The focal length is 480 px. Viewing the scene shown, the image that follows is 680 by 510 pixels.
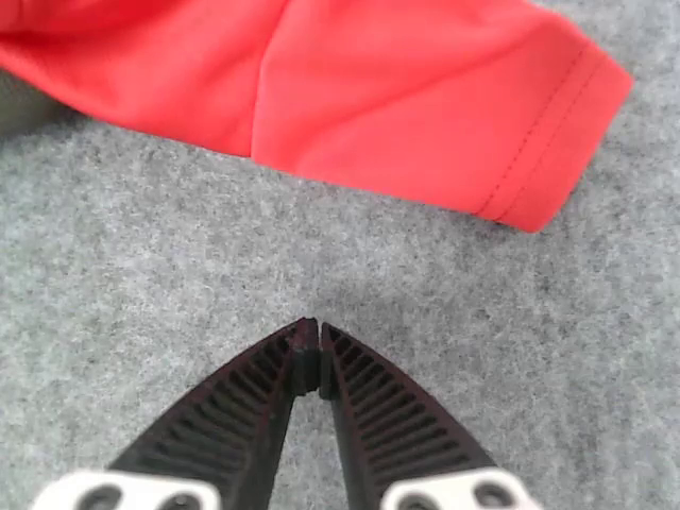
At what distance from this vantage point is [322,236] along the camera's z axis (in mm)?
142

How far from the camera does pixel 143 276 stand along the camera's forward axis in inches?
5.54

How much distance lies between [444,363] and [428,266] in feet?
0.093

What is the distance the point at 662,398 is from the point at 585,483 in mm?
32

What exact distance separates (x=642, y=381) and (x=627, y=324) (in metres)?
0.016

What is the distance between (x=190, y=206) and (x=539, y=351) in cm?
11.0

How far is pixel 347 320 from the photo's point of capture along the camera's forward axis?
0.139m

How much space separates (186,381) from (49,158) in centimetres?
7.9

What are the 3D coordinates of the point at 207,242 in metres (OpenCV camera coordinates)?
(-0.042, -0.004, 0.142)

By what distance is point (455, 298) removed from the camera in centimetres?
13.9

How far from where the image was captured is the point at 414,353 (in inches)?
5.40

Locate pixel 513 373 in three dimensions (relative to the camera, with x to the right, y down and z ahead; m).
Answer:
(0.046, 0.034, 0.136)

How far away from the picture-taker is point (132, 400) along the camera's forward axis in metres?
0.137

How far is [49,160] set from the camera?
5.71 inches

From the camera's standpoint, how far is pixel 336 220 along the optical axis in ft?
0.466

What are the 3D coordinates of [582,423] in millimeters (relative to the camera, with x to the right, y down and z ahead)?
(65, 47, 135)

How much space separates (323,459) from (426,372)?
0.038 metres

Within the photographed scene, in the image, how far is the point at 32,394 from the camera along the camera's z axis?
13.7cm
